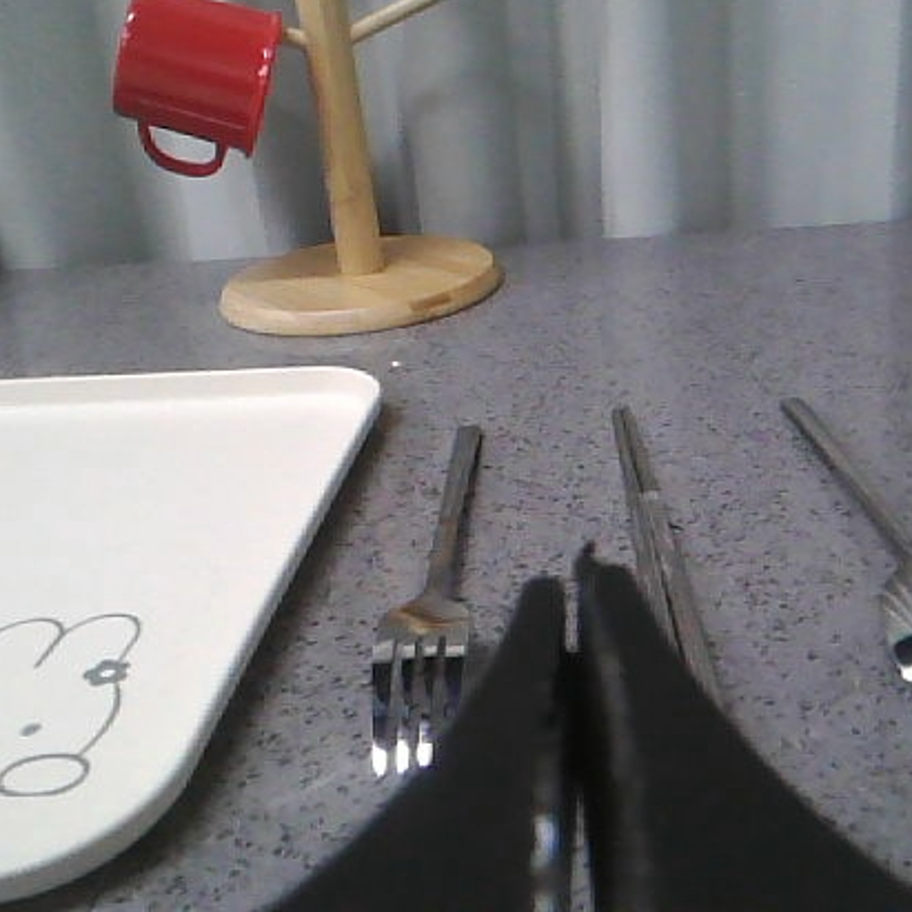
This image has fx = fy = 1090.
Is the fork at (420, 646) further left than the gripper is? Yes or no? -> Yes
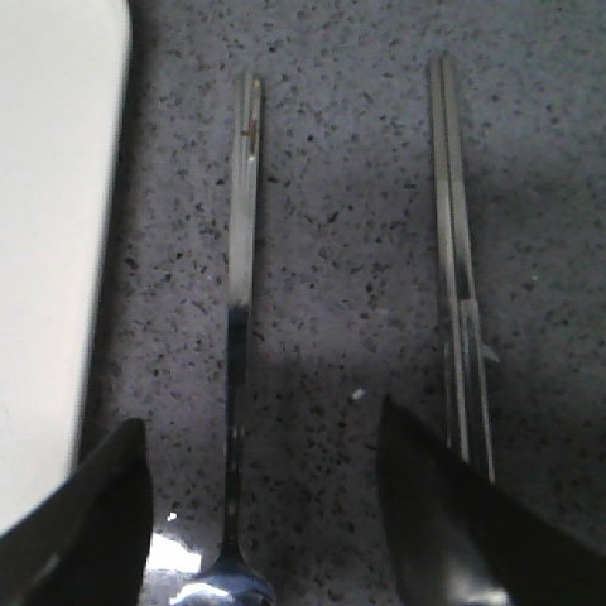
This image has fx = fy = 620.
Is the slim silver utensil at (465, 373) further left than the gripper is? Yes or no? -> No
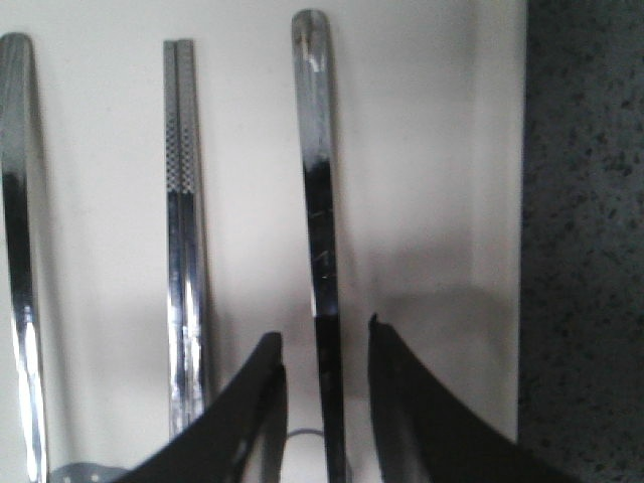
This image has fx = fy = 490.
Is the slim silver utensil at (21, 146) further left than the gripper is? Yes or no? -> Yes
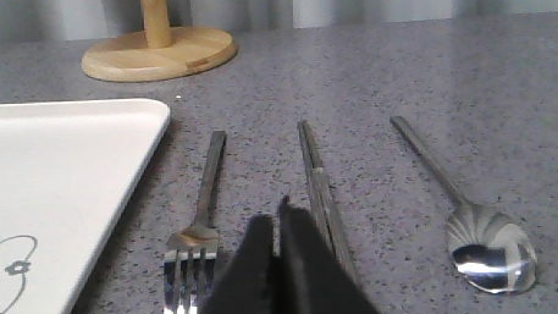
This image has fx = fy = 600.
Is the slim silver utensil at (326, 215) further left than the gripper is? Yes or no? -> No
